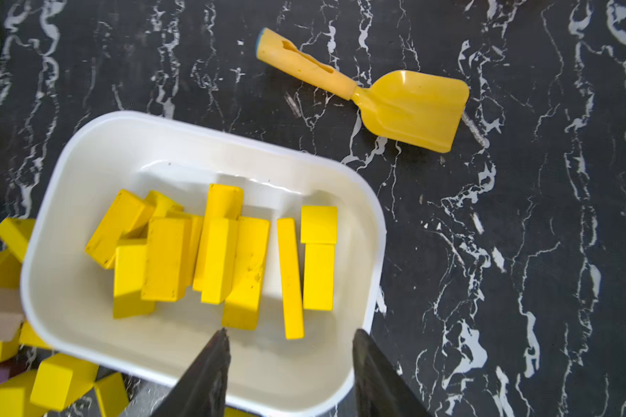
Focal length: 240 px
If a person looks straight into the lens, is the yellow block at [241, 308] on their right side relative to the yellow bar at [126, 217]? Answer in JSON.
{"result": "no"}

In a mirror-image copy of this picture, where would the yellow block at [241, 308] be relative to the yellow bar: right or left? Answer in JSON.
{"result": "left"}

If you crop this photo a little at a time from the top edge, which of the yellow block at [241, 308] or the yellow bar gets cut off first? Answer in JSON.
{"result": "the yellow bar"}

